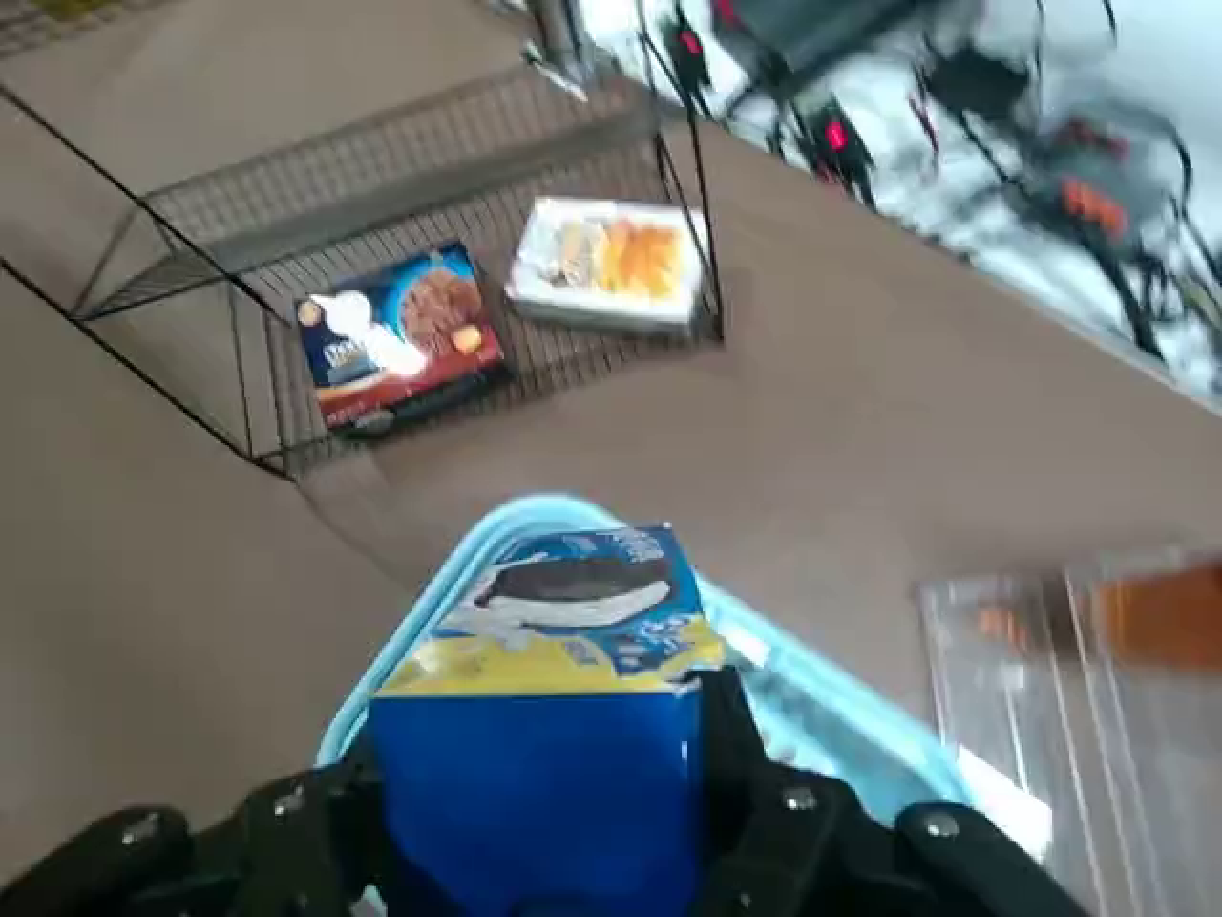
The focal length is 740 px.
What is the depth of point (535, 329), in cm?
65.4
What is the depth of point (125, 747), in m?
0.603
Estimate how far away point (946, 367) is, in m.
0.596
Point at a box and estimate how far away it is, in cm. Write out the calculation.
Location: (401, 342)
Edge pixels: (311, 376), (485, 311)
Size in the image = sqrt((485 - 311)**2 + (376 - 311)**2) = 186 px
True size ~ 15.3 cm
Distance from the camera = focal length * true size / size in the image = 740 * 15.3 / 186 = 60.9 cm
